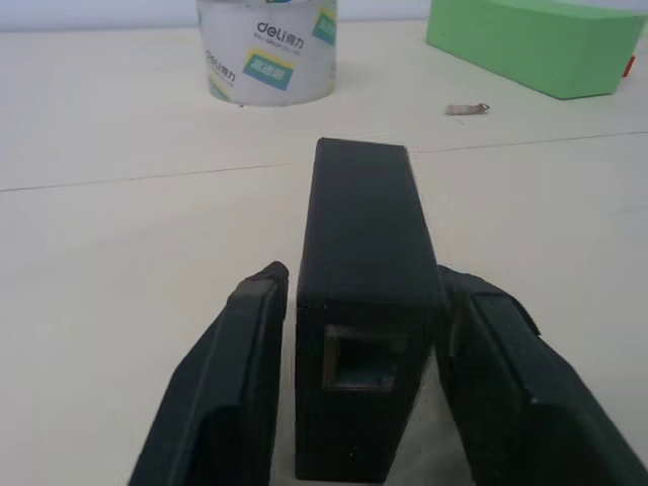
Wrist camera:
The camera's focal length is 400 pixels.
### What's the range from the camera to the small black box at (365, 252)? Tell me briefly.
It's about 7.5 centimeters away.

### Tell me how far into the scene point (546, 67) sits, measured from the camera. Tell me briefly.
I'd say 28.7 centimeters.

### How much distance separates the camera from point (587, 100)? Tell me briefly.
Approximately 28.5 centimeters.

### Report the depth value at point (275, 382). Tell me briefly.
The depth is 8.6 centimeters.

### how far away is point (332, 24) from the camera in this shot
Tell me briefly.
Looks like 26.8 centimeters.

